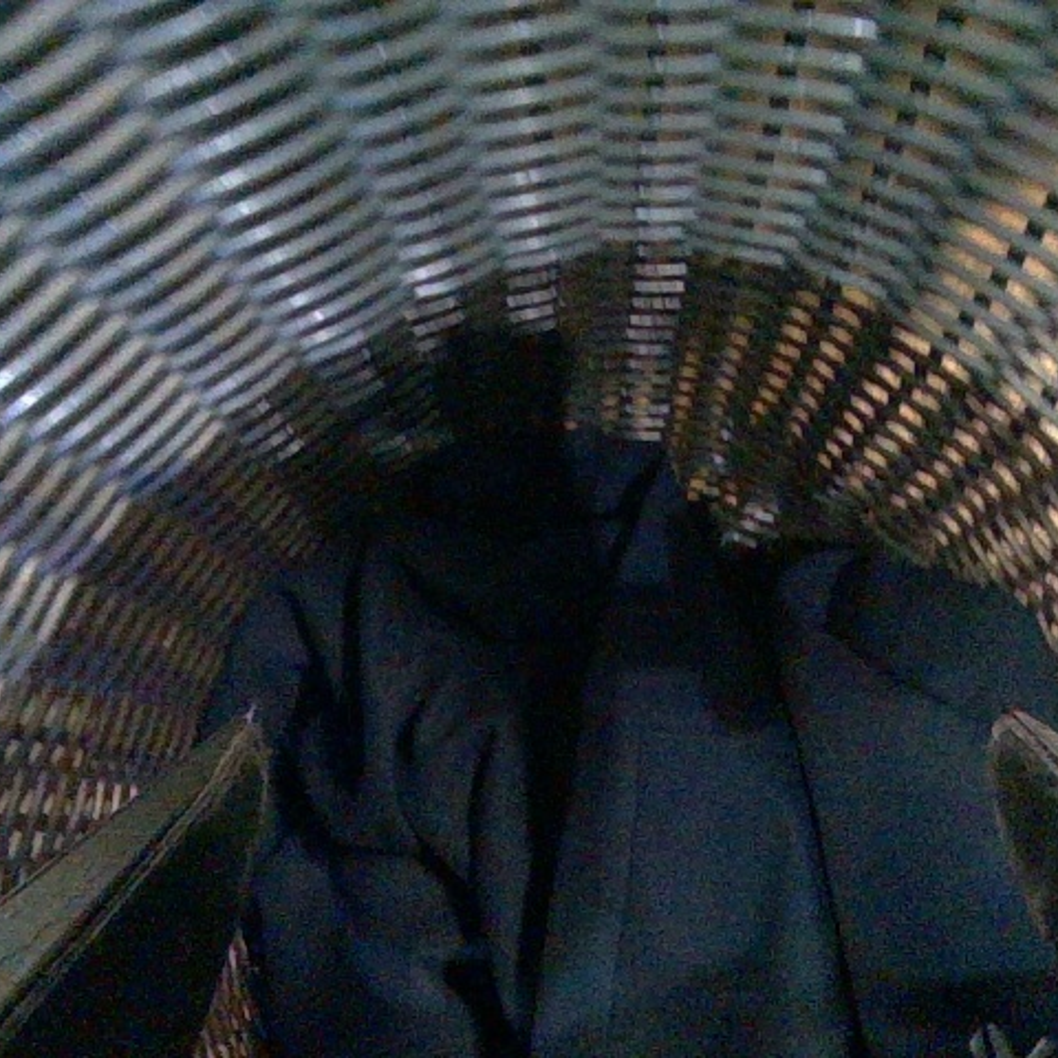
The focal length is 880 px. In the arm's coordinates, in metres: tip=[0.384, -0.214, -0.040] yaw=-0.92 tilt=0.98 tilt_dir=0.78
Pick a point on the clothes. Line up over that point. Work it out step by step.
Clothes: at (710, 884)
Spot straight below the gripper: (665, 872)
Gap right in the picture ≈ 0.013 m
Gap up in the picture ≈ -0.003 m
Picture right, in the arm's axes = (cos(yaw), sin(yaw)) = (cos(-0.92), sin(-0.92)) = (0.606, -0.796)
Picture up, in the arm's axes = (-sin(yaw), cos(yaw)) = (0.796, 0.606)
Move = gap right × picture right + gap up × picture up = 0.013 × (0.606, -0.796) + (-0.003) × (0.796, 0.606) = (0.005, -0.012) m
Goal = tip + move = (0.384, -0.214) + (0.005, -0.012) = (0.389, -0.226) m
Distance to move = √(0.005² + (-0.012)²) = 0.013 m
Already lined up (within 0.02 m)? 0.013 < 0.02, so yes
